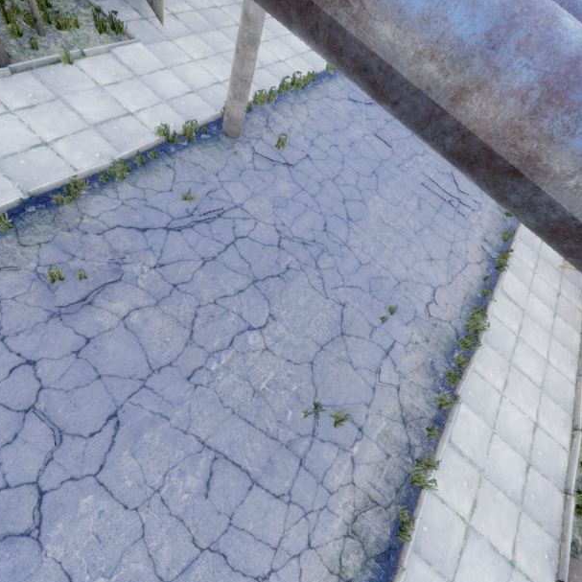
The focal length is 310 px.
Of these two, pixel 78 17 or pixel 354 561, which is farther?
pixel 78 17

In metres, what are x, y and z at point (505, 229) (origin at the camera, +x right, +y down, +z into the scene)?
(7.08, -2.03, 10.07)

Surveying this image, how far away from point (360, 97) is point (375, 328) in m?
8.95

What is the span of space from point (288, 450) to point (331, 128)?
917 centimetres

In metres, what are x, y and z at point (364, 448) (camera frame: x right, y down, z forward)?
(1.36, 2.89, 5.65)

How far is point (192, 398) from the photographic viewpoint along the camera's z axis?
507cm

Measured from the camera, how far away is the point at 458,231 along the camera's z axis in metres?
9.54

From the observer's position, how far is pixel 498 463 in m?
6.42

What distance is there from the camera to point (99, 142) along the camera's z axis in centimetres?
664

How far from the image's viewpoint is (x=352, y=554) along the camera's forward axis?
190 inches

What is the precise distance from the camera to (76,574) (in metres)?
3.81

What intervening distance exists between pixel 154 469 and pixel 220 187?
572 cm

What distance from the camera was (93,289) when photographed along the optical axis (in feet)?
17.0

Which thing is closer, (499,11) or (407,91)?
(499,11)

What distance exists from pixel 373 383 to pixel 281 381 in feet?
6.47

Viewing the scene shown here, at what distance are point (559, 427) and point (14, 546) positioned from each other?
1050 cm

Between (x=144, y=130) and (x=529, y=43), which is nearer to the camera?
(x=529, y=43)

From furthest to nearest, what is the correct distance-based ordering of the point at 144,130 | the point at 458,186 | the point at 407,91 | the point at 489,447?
the point at 458,186
the point at 144,130
the point at 489,447
the point at 407,91

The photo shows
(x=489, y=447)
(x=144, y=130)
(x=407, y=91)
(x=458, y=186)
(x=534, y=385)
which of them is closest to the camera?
(x=407, y=91)

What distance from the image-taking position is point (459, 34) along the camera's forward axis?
3.49ft

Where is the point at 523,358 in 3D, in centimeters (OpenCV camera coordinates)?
(609, 175, 800)

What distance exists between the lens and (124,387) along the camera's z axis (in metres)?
4.82

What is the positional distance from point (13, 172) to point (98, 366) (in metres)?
4.13
